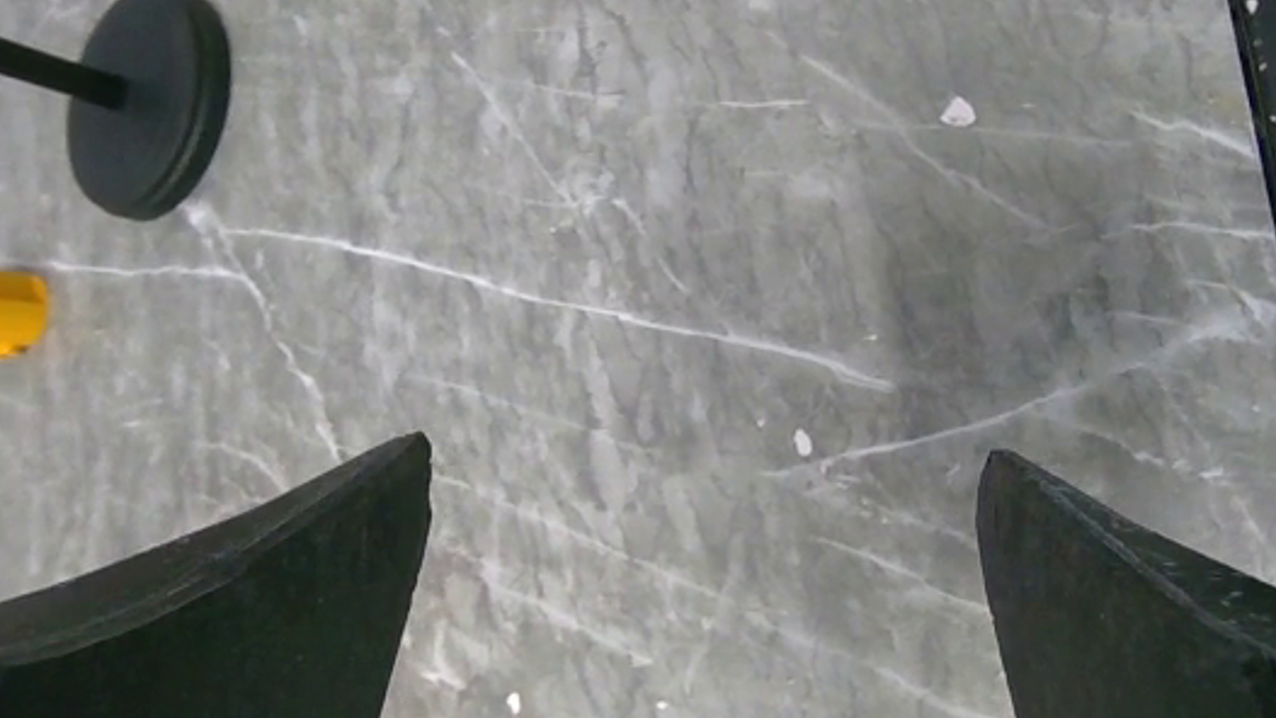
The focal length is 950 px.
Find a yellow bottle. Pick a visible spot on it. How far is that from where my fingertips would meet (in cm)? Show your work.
Where the fingertips would meet: pixel (703, 468), depth ≈ 14.9 cm
Yellow bottle: pixel (8, 301), depth ≈ 48.8 cm
Forward = object depth − fingertip depth = 48.8 − 14.9 = 33.9 cm
Right of the fingertips ≈ -37.5 cm
Down from the fingertips ≈ -4.5 cm
Total distance = √(forward² + right² + down²) = √(33.9² + (-37.5)² + (-4.5)²) = 50.8 cm
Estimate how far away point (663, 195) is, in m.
0.320
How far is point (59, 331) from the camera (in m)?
0.497
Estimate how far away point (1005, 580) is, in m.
0.134
